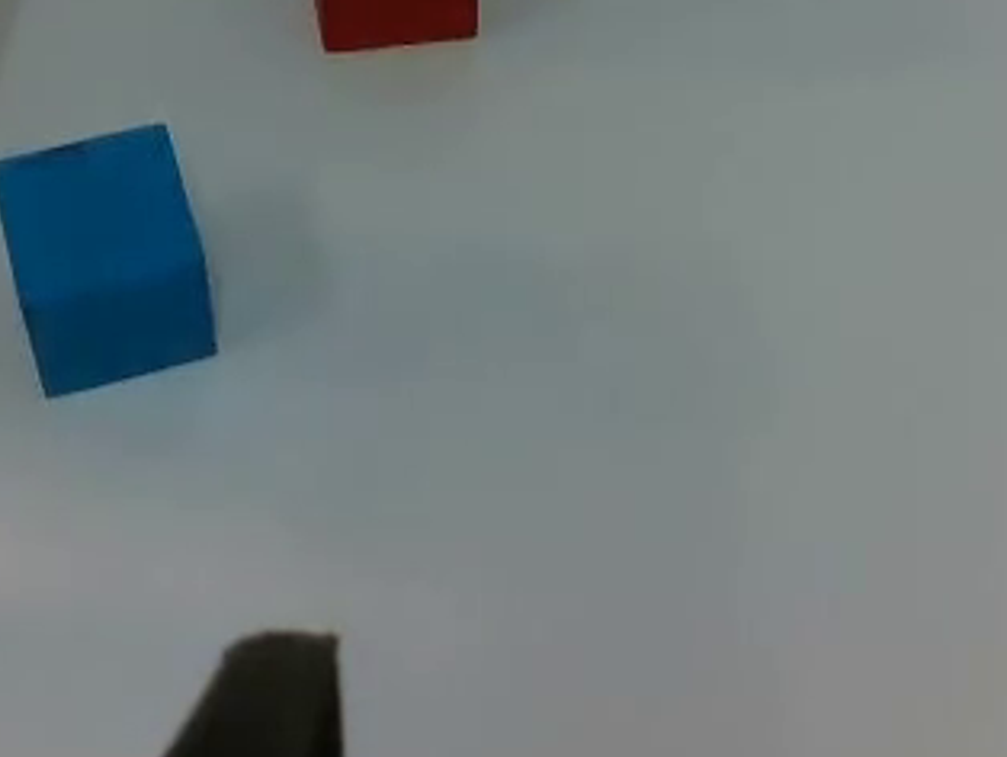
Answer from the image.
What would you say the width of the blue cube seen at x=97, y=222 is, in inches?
About 2.0 inches
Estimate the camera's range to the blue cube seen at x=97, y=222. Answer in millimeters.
About 520 millimeters
